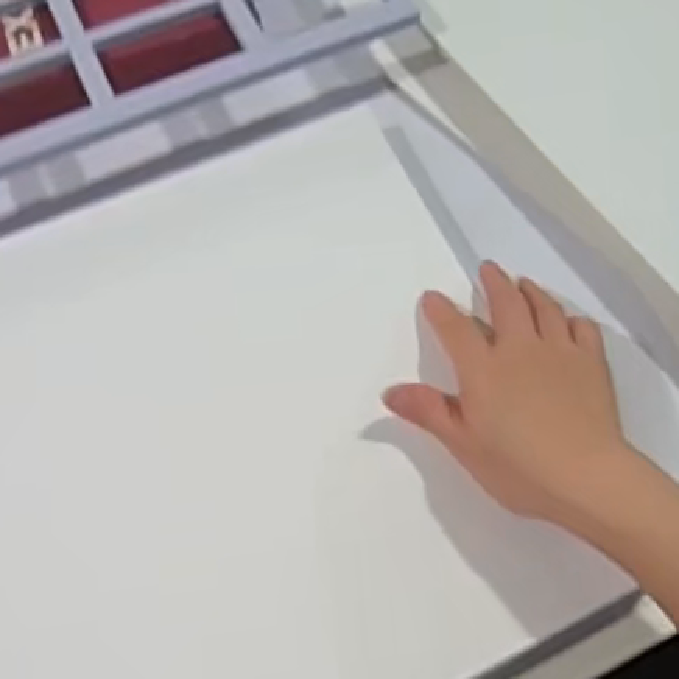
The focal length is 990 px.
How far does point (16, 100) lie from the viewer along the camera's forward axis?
654 millimetres

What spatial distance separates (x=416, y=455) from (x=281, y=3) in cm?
39.9

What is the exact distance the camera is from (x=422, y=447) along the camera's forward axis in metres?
0.527

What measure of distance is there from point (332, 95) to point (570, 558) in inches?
15.02

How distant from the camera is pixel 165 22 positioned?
2.216ft

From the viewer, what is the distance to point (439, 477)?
0.520 m

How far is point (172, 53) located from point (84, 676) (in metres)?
0.376

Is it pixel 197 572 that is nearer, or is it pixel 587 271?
pixel 197 572

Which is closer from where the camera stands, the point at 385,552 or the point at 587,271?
the point at 385,552

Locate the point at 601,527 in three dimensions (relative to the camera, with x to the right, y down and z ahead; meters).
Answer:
(0.115, 0.081, 0.435)

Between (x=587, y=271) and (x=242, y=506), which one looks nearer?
(x=242, y=506)

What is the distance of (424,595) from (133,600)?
144mm

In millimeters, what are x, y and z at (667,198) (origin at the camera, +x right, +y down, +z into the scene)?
(329, -140, 951)

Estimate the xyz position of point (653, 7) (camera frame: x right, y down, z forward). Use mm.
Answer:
(305, -322, 899)

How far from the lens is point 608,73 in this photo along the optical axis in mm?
951

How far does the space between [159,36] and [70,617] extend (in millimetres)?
366

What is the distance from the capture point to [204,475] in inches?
21.53

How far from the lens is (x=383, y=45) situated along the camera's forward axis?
0.708 meters

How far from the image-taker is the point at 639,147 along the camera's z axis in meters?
0.957

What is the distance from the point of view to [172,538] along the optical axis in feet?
1.761

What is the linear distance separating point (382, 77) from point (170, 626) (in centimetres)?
39.3
